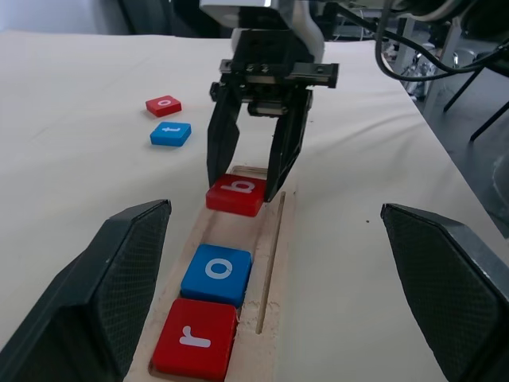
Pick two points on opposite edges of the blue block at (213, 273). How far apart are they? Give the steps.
Actual size ≈ 2.9 cm
Edge pixels: (188, 268), (247, 280)
Size in pixels = sqrt((247 - 188)^2 + (280 - 268)^2) = 60 px
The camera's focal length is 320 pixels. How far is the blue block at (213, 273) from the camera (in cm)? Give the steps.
Depth = focal length * actual size / size in pixels = 320 * 2.9 / 60 = 15.5 cm
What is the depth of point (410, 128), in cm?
32.1
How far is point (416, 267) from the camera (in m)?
0.082
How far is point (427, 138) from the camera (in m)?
0.306
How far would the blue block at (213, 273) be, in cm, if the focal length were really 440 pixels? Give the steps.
Depth = focal length * actual size / size in pixels = 440 * 2.9 / 60 = 21.3 cm
